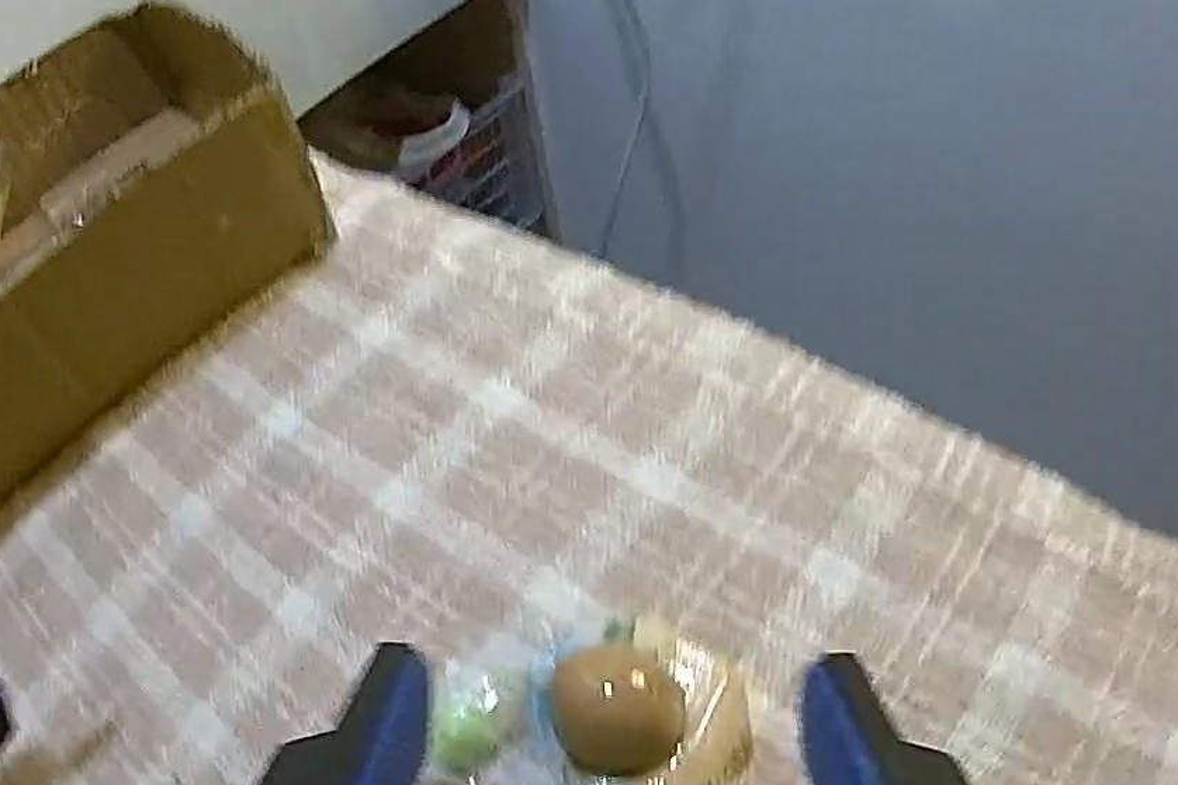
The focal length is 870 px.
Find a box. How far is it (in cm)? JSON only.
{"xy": [229, 211], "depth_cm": 23.7}
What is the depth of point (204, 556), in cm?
21.2
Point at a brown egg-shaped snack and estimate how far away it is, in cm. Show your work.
Location: (619, 712)
Edges: (554, 723), (682, 695)
Apparent size = √((682 - 554)² + (723 - 695)²) = 131 px
True size ≈ 2.6 cm
Depth = focal length · true size / apparent size = 870 · 2.6 / 131 = 17.3 cm
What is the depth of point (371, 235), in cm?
27.7
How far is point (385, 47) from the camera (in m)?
0.60
